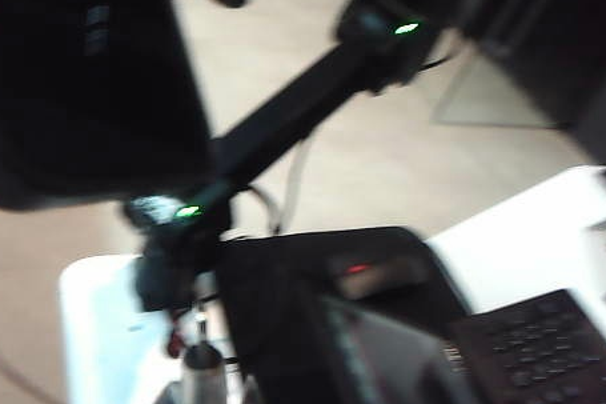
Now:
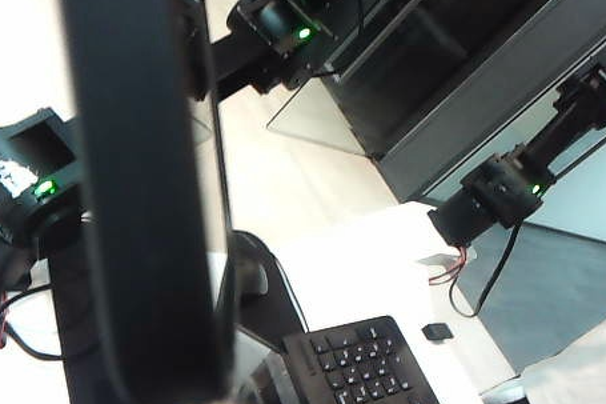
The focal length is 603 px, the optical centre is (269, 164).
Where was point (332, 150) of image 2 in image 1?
[512, 129]
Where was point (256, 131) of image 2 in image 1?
[422, 128]
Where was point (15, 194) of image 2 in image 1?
[160, 221]
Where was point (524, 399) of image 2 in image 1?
out of view
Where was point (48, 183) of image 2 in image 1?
[187, 209]
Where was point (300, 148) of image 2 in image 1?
[475, 133]
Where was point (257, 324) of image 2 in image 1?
[416, 314]
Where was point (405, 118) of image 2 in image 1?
[593, 76]
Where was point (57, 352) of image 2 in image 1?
[232, 355]
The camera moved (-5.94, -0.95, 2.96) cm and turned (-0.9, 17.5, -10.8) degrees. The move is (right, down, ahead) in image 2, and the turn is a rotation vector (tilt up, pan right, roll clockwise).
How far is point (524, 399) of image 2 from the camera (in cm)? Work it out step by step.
In image 1: out of view, so can't triangulate
Estimated depth ~ 87.6 cm
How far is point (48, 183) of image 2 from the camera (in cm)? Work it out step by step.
In image 1: (187, 209)
Lens distortion: small
Corrected for the turn = (187, 209) rotated by (0.9, -17.5, 10.8) degrees = (-21, 167)
Shift in x = -21 - 48 = -69 px
Pixels from centre = -21 - 269 = -290 px
Depth = (focal length * move right - pixels from centre * move ahead) / shift = (603 * (-5.94) - (-290) * 2.96) / (-69) = (-3581.82 - (-858.4)) / (-69) = -2723.42 / (-69) = 39.5 cm
